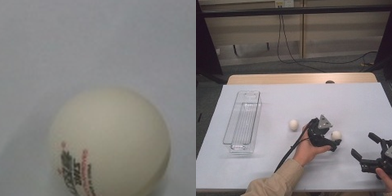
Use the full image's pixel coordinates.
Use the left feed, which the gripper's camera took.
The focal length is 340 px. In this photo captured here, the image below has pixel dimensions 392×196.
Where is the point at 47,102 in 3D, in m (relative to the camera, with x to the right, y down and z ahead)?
(-0.023, 0.002, 0.150)

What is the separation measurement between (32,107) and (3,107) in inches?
0.48

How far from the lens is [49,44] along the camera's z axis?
0.175 m

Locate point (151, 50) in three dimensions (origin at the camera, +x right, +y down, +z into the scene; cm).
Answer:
(2.7, -2.4, 18.6)

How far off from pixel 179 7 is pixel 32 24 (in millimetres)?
91

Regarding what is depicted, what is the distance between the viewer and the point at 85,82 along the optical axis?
0.531ft

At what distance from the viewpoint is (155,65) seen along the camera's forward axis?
17.9cm

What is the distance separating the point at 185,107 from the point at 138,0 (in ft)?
0.270

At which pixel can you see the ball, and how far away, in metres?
[110, 146], 0.099 metres

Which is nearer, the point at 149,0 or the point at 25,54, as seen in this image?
the point at 25,54

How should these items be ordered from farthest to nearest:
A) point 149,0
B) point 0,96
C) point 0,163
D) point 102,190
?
point 149,0 → point 0,96 → point 0,163 → point 102,190

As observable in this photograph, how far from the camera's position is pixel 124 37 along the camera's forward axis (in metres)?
0.189

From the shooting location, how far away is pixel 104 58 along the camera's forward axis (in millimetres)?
175

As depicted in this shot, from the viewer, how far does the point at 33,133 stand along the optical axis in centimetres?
13.8

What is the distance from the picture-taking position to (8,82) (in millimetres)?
153

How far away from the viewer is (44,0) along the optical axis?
0.199 metres

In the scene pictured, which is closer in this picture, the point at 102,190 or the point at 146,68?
the point at 102,190

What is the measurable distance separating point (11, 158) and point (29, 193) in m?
0.016
